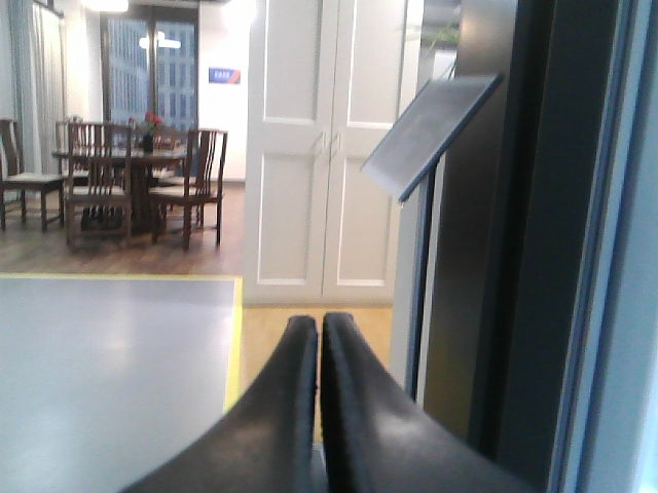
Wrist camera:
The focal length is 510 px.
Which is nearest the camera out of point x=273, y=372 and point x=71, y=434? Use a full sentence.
Of point x=273, y=372 and point x=71, y=434, the camera is closer to point x=273, y=372.
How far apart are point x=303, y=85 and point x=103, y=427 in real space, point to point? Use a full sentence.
The Euclidean distance from point x=303, y=85 to point x=103, y=427 measures 2.05 meters.
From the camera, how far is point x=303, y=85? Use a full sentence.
Relative to the camera, point x=303, y=85 sits at a depth of 2.98 meters.
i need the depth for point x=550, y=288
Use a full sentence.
Point x=550, y=288 has a depth from the camera of 0.32 meters.
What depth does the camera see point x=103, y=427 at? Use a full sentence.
Point x=103, y=427 sits 1.82 meters from the camera.
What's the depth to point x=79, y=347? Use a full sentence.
Along the camera's viewing axis, point x=79, y=347 is 2.43 meters out.
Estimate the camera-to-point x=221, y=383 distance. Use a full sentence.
The distance from the camera to point x=221, y=383 is 2.15 meters.
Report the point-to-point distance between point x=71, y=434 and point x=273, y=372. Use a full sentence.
As the crow flies, point x=71, y=434 to point x=273, y=372 is 2.01 meters.
